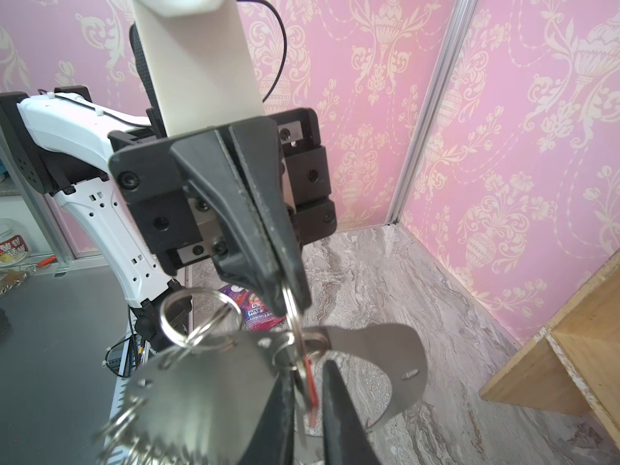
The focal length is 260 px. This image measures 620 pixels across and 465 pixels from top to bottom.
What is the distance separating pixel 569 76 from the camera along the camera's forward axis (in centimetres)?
50.5

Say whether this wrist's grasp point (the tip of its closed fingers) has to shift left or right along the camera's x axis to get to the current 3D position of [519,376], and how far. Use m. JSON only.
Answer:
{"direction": "right", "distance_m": 0.373}

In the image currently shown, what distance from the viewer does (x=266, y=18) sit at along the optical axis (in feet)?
1.801

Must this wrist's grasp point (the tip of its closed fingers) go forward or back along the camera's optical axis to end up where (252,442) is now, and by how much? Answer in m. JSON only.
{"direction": "back", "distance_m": 0.033}

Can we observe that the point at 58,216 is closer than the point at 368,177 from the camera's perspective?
Yes

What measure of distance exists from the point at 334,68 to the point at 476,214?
20.71 inches

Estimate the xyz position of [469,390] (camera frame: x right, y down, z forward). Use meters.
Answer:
(0.323, 0.299, 0.540)

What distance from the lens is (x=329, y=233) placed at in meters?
0.155

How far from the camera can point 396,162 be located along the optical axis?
893 mm

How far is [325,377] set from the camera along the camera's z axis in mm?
84

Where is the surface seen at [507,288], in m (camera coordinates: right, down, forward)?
(0.497, 0.131, 0.666)

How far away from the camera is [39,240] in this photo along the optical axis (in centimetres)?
66.7

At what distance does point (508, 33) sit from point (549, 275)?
20.44 inches

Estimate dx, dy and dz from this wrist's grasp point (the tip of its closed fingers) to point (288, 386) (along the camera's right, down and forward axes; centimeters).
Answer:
(-0.5, -0.5, -1.6)

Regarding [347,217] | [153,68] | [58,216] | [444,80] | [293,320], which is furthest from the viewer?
[347,217]

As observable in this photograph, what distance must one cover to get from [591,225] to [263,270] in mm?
702

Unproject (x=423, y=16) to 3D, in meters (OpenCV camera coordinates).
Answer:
(0.288, -0.514, 0.654)

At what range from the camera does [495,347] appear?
2.036 ft

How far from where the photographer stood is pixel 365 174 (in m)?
0.874

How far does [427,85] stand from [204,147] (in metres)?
0.857

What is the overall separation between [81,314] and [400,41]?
96.7 centimetres

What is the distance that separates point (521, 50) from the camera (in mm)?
573

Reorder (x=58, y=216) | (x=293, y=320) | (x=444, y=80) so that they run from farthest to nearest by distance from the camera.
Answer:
(x=444, y=80), (x=58, y=216), (x=293, y=320)

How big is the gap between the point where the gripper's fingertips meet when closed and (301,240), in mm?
68

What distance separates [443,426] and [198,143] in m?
0.598

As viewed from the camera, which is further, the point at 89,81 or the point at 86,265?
the point at 86,265

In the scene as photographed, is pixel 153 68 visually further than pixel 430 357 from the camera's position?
No
